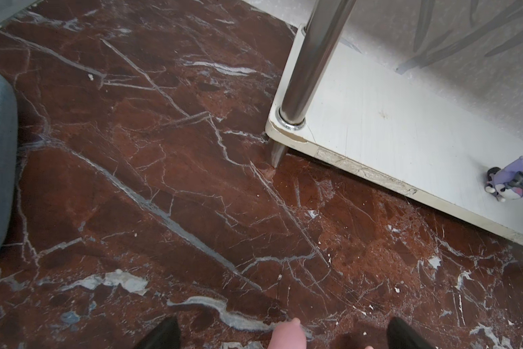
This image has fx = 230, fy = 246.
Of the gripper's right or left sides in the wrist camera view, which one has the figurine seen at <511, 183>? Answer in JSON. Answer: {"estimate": "right"}
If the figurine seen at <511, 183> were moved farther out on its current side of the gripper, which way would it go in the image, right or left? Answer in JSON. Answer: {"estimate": "right"}
